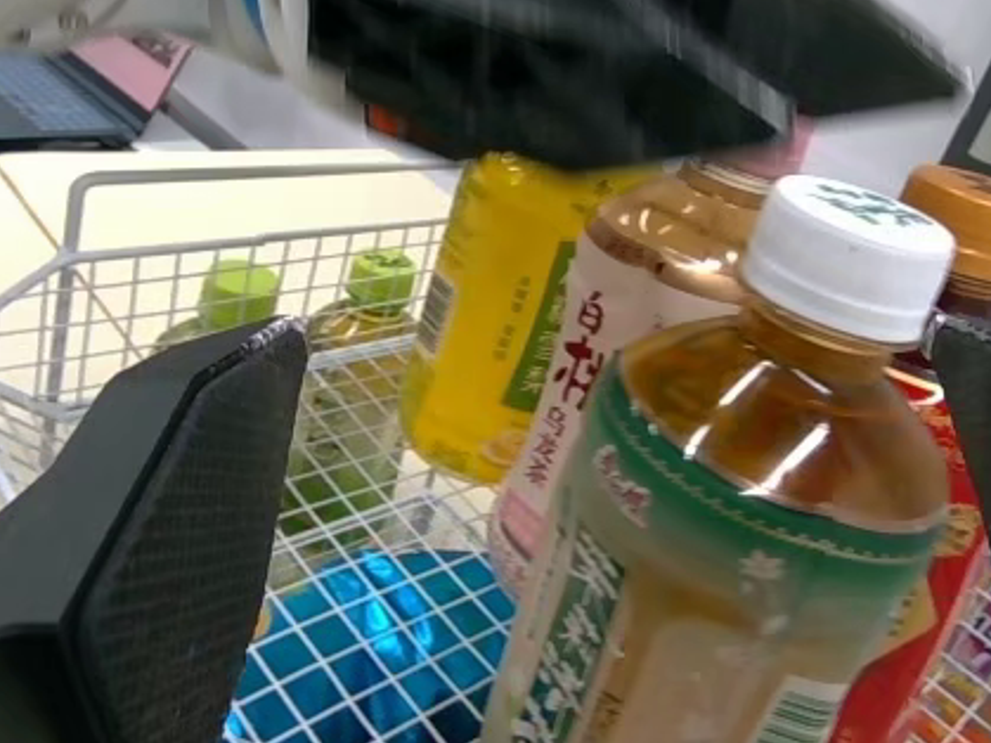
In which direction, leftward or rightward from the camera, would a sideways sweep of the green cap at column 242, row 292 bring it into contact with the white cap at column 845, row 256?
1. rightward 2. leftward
1

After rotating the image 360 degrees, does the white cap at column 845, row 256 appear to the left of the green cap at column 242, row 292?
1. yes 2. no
2

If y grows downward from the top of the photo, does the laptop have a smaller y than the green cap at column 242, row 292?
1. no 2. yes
2

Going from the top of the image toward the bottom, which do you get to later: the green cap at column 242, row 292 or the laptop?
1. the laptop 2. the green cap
2

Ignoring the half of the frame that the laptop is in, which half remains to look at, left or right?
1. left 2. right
2

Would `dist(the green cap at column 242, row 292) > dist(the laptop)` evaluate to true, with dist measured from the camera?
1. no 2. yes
1

